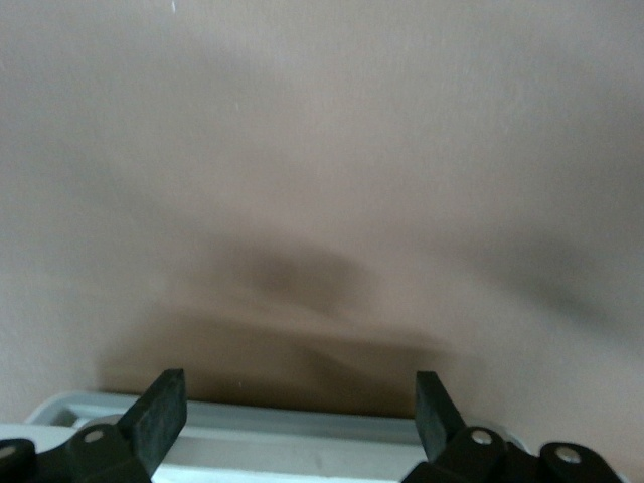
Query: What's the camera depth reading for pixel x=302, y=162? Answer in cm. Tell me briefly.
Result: Its depth is about 19 centimeters.
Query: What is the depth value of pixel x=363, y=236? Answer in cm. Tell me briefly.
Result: It's about 20 centimeters away.
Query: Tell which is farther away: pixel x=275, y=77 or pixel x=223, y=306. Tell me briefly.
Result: pixel x=223, y=306
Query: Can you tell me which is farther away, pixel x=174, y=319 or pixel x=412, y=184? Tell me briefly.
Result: My answer is pixel x=174, y=319.
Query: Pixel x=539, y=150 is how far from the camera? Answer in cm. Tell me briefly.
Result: Pixel x=539, y=150 sits about 18 centimeters away.
